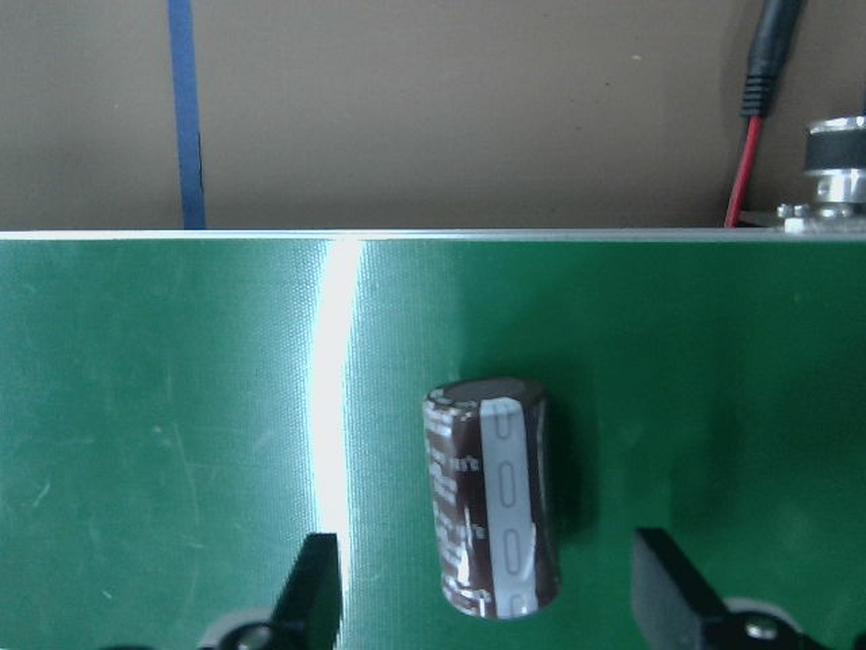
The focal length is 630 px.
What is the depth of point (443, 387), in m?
0.165
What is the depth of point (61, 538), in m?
0.214
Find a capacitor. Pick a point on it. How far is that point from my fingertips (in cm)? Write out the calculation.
Where the fingertips would meet: pixel (483, 556), depth ~ 16.0 cm
Capacitor: pixel (482, 423), depth ~ 14.7 cm
Forward = object depth - fingertip depth = 14.7 - 16.0 = -1.3 cm
Right of the fingertips ~ -0.1 cm
Down from the fingertips ~ -3.6 cm
Total distance = sqrt(forward**2 + right**2 + down**2) = sqrt((-1.3)**2 + (-0.1)**2 + (-3.6)**2) = 3.8 cm
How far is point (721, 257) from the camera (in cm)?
14.8
